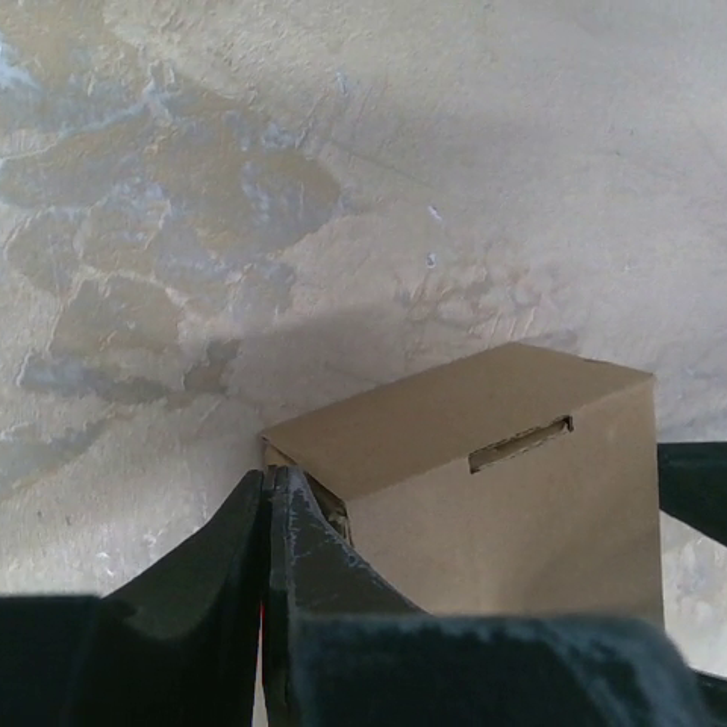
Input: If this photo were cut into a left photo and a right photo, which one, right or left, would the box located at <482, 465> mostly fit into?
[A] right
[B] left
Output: A
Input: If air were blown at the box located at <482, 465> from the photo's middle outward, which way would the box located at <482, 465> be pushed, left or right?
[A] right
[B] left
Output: A
